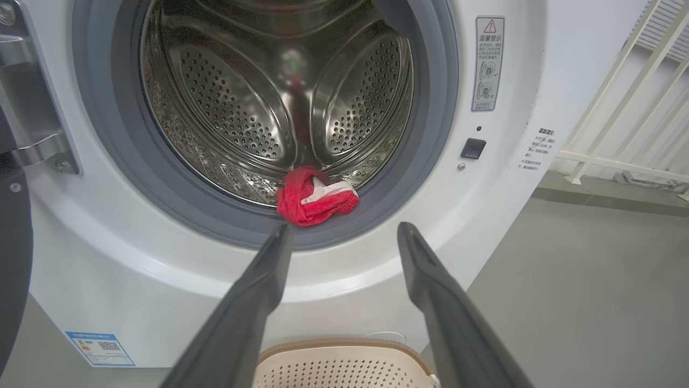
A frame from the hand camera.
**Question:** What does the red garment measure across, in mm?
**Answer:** 83

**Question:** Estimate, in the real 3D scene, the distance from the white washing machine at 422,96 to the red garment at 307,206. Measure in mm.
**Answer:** 184

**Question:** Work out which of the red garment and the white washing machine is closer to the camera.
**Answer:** white washing machine

